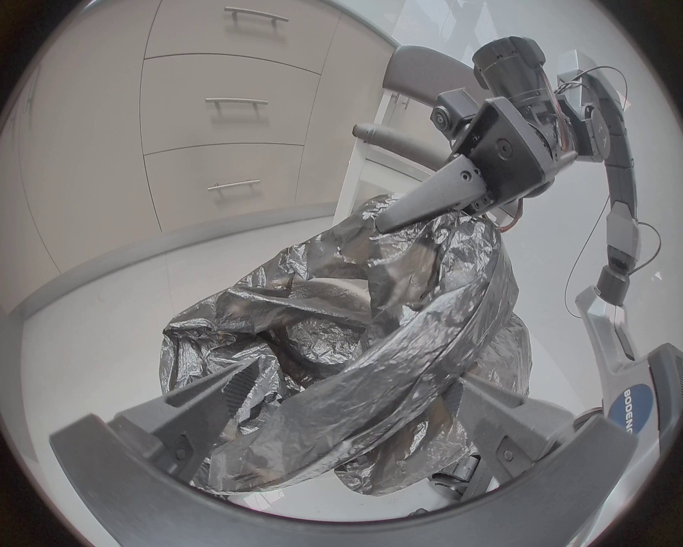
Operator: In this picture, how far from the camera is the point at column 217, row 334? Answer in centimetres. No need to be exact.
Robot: 15 cm.
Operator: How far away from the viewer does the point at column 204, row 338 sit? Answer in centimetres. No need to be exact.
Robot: 14 cm.
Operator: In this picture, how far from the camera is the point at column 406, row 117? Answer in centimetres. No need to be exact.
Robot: 63 cm.
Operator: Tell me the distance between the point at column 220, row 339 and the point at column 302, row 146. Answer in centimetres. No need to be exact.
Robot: 59 cm.
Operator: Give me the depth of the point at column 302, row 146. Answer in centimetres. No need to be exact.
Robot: 51 cm.
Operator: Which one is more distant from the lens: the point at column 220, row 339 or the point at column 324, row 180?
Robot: The point at column 324, row 180.
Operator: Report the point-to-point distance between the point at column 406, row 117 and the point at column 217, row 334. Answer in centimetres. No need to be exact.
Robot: 98 cm.
